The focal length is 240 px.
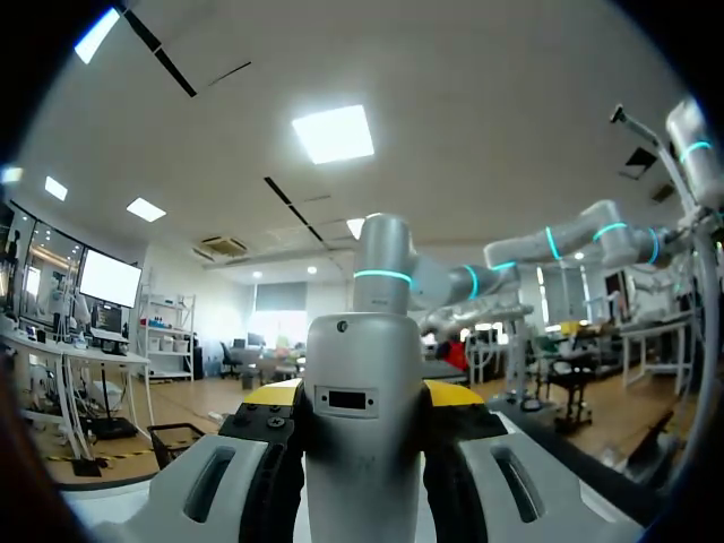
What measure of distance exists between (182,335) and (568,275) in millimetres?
7930

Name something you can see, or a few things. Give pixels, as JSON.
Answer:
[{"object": "probe", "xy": [364, 476]}]

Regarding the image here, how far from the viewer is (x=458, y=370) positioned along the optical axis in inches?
64.06

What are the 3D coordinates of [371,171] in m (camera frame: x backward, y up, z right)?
(-2.306, 1.125, 0.039)

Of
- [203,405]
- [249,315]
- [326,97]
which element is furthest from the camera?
[249,315]

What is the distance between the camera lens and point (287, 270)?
4.993 metres

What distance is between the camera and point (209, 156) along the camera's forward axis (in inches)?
69.01

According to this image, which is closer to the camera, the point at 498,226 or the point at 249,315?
the point at 498,226

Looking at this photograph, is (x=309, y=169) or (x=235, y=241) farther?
(x=235, y=241)

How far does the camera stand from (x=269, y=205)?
2776 millimetres

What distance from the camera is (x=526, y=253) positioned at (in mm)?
633

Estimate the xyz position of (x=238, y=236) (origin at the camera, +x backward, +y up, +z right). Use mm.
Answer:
(-3541, 717, -2161)

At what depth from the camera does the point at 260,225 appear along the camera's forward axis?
3.255 meters

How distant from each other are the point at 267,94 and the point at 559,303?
563.9 centimetres

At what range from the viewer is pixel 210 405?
7.979ft

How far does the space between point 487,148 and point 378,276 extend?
225.3 centimetres

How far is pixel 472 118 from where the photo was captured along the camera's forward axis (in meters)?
1.528

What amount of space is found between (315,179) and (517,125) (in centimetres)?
211.0
